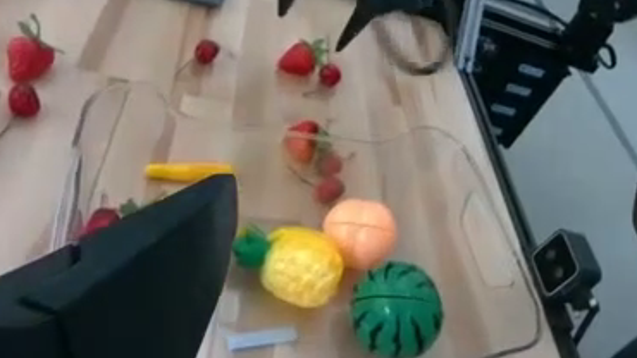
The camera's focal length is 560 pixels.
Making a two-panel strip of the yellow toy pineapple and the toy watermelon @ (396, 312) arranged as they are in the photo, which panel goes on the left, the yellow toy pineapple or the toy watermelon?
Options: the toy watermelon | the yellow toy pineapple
the yellow toy pineapple
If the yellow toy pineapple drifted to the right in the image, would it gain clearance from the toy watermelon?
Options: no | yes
no
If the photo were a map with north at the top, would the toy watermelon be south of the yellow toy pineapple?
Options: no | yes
yes
